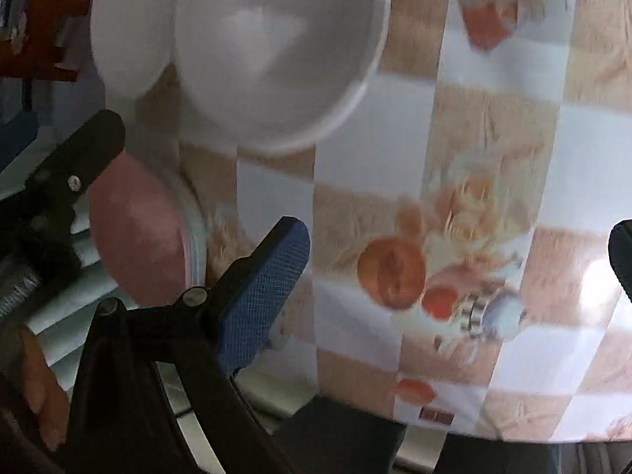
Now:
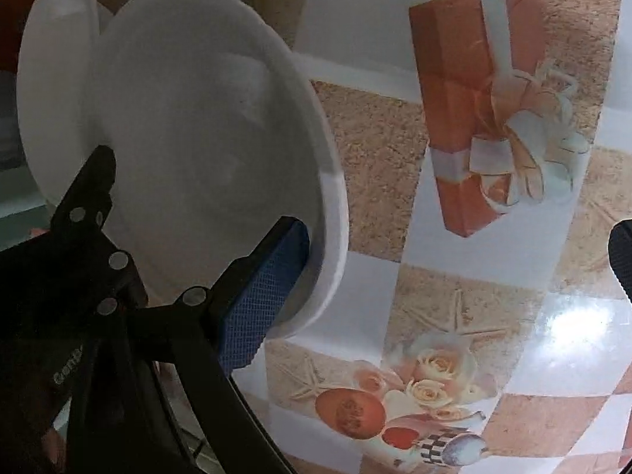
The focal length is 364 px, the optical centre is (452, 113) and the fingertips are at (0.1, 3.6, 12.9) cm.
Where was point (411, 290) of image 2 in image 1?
[446, 107]
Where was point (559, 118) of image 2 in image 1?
out of view
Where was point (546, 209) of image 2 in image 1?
[548, 26]
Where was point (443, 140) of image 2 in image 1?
out of view
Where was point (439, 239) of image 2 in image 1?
[466, 55]
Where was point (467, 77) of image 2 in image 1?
out of view
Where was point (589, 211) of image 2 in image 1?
[585, 30]
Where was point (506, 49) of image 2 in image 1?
out of view
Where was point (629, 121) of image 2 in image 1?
out of view
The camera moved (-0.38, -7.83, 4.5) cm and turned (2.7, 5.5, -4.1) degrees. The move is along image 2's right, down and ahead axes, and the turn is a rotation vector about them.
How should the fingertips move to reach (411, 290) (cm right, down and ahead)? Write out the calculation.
Same point in image 1: (446, 107)
Lens distortion: too large to triangulate
Estimated depth ≈ 15.5 cm
Right of the camera ≈ -1.9 cm
Down from the camera ≈ 8.3 cm
From the fingertips = (right, down, depth) - fingertips = (-1.9, 8.3, 15.5) - (0.1, 3.6, 12.9) = (-2.0, 4.7, 2.6) cm
Between the fingers? no
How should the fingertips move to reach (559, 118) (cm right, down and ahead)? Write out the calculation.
Same point in image 1: out of view, so can't triangulate
Estimated depth ≈ 15.2 cm
Right of the camera = (x - centre x) * depth / focal length = (559 - 452) * 15.2 / 364 = 4.5 cm
Down from the camera = (y - centre y) * depth / focal length = (118 - 113) * 15.2 / 364 = 0.2 cm
From the fingertips = (right, down, depth) - fingertips = (4.5, 0.2, 15.2) - (0.1, 3.6, 12.9) = (4.4, -3.4, 2.3) cm
Between the fingers? no
